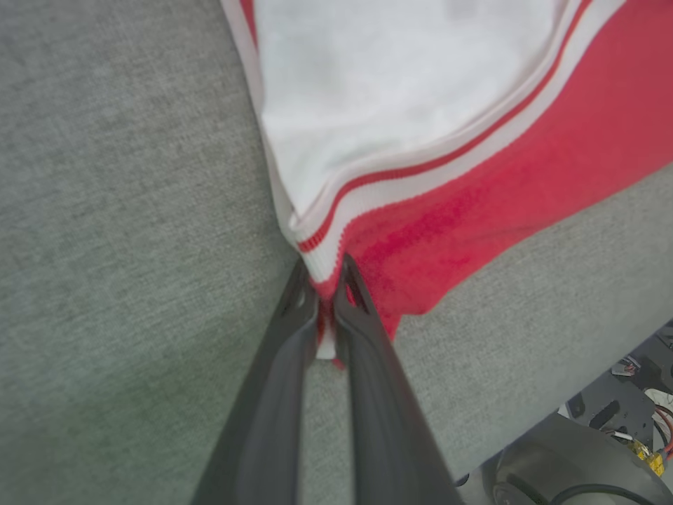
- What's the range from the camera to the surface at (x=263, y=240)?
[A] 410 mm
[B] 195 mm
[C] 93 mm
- [C]
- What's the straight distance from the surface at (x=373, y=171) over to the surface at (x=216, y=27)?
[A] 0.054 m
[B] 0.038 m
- [A]
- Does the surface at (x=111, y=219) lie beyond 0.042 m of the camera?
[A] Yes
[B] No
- [A]
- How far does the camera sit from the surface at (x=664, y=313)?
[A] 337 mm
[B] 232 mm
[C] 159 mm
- [C]
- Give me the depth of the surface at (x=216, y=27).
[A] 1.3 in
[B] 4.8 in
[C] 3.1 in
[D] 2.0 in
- [C]
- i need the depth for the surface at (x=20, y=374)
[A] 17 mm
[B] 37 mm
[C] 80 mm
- [C]
